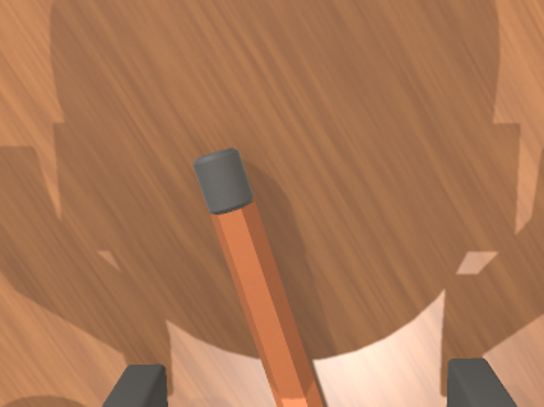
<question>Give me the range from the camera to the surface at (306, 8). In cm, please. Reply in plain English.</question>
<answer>Along the camera's viewing axis, the surface at (306, 8) is 12.9 centimeters out.</answer>
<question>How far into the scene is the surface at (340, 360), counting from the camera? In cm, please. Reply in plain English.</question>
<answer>Along the camera's viewing axis, the surface at (340, 360) is 14.4 centimeters out.</answer>
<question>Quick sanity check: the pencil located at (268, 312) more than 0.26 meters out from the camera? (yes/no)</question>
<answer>No.</answer>
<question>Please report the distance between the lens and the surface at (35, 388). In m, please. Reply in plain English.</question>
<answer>The surface at (35, 388) sits 0.152 meters from the camera.</answer>
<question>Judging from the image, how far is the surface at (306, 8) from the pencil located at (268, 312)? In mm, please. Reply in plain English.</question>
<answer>The distance from the surface at (306, 8) to the pencil located at (268, 312) is 69 millimeters.</answer>
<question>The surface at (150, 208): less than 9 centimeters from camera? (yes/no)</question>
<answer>No.</answer>
